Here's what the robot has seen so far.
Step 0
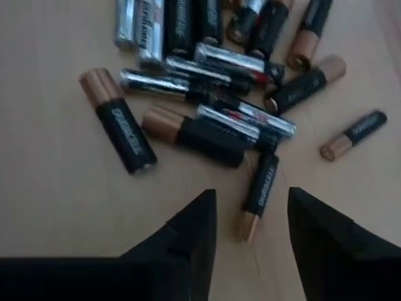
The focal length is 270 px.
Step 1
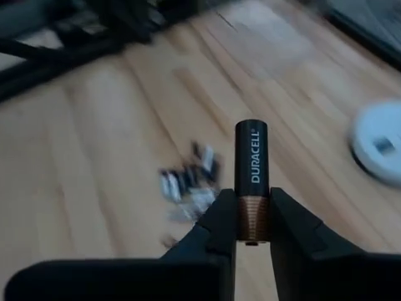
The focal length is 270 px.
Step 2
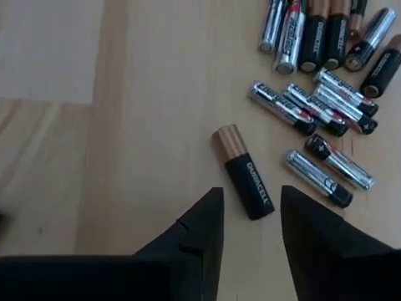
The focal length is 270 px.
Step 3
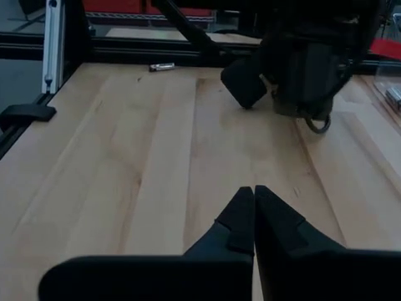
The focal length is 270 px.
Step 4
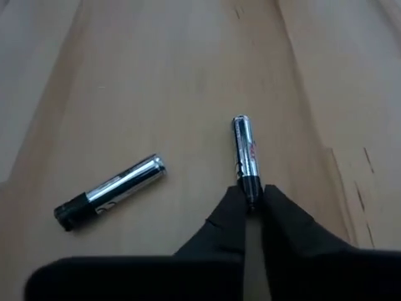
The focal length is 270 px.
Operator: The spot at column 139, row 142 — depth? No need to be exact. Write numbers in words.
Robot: one hundred sixteen millimetres
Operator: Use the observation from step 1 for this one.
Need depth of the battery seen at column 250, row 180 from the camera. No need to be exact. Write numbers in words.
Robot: one hundred three millimetres
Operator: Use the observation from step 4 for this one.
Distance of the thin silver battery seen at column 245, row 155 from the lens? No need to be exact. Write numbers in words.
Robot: one hundred eight millimetres
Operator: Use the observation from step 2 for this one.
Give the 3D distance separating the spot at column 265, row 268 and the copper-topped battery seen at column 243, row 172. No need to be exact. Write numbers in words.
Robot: forty-nine millimetres
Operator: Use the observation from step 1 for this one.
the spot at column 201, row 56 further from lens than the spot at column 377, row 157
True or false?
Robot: true
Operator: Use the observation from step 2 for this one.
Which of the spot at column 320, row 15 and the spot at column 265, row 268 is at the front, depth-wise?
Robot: the spot at column 265, row 268
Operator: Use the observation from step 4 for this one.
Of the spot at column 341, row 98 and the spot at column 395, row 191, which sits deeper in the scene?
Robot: the spot at column 341, row 98
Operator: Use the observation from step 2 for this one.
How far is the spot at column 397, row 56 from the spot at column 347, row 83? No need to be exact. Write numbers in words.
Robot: forty-four millimetres
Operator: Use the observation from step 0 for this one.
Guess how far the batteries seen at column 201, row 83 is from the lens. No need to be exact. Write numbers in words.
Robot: one hundred thirty-five millimetres
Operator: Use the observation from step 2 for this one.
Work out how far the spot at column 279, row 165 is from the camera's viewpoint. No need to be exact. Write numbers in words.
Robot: one hundred forty-six millimetres
